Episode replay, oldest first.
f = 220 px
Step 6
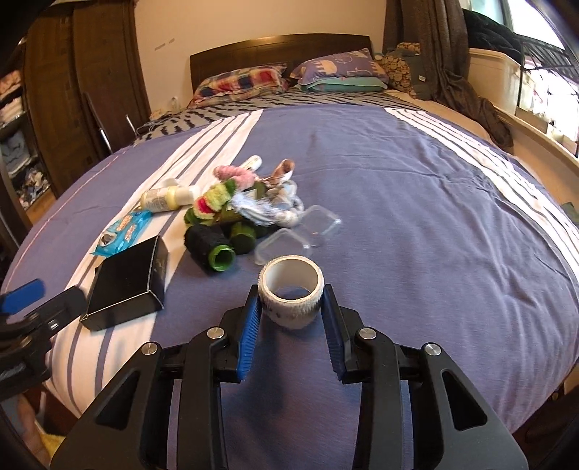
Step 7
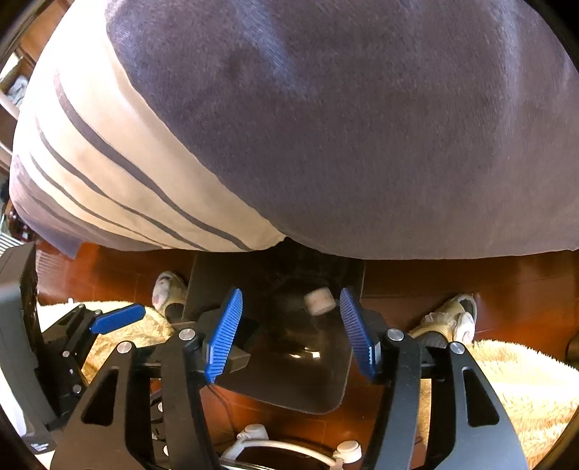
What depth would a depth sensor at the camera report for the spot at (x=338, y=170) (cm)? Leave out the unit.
8.1
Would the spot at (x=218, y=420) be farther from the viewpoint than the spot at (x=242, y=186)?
Yes
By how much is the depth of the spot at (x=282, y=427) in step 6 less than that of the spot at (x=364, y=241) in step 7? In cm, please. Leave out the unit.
6.7
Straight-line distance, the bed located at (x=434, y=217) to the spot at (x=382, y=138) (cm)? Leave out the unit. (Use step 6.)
28.5
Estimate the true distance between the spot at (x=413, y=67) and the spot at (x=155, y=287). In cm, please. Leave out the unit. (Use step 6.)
165.5
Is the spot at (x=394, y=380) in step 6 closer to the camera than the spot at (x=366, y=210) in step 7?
Yes
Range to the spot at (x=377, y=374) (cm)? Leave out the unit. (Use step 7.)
6.4
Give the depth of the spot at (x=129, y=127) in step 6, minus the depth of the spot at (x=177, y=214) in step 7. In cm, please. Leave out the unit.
120.1
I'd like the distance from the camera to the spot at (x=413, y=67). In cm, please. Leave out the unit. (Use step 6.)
94.1
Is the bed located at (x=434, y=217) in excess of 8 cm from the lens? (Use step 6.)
Yes
